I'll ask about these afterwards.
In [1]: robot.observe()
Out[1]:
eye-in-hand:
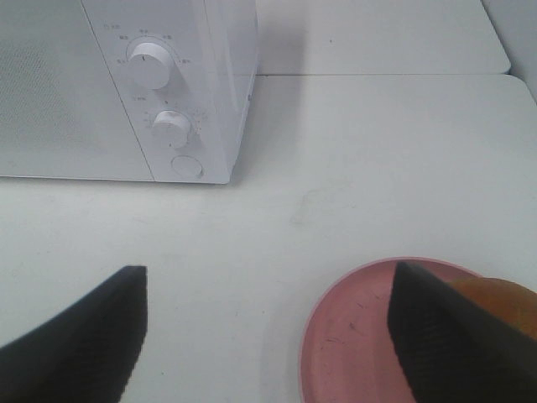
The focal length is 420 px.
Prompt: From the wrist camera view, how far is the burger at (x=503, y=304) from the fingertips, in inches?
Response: 9.3 in

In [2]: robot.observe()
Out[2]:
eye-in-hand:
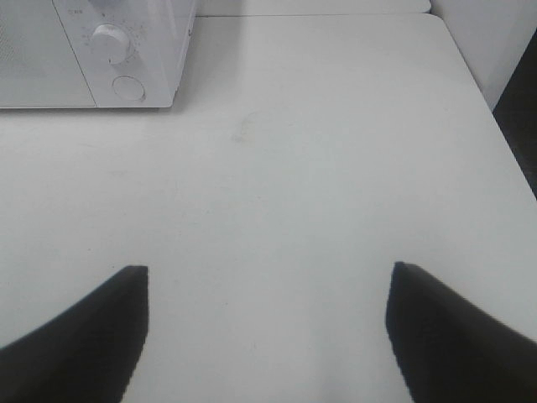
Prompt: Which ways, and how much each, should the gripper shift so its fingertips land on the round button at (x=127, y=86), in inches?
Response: Left by 6.1 in; up by 0.2 in; forward by 15.9 in

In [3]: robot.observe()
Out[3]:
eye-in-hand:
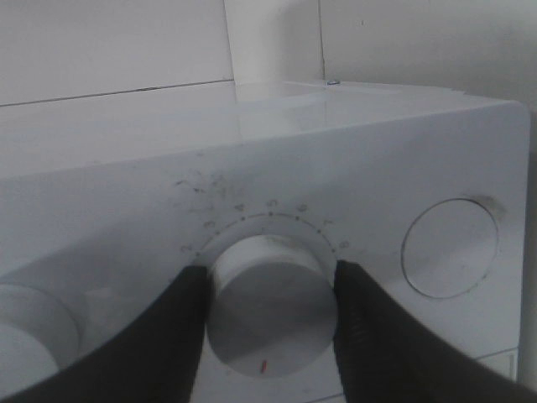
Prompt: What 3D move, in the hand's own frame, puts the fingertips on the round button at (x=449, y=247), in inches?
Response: Right by 2.3 in; up by 0.2 in; forward by 0.8 in

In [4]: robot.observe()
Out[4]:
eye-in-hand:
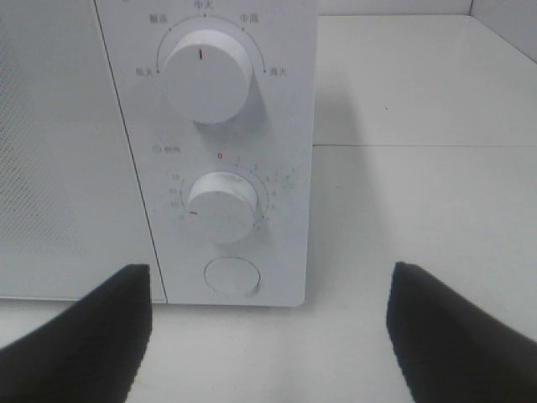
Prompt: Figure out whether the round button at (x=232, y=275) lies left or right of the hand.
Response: Left

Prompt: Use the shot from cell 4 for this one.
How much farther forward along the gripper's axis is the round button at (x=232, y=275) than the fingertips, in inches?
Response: 5.0 in

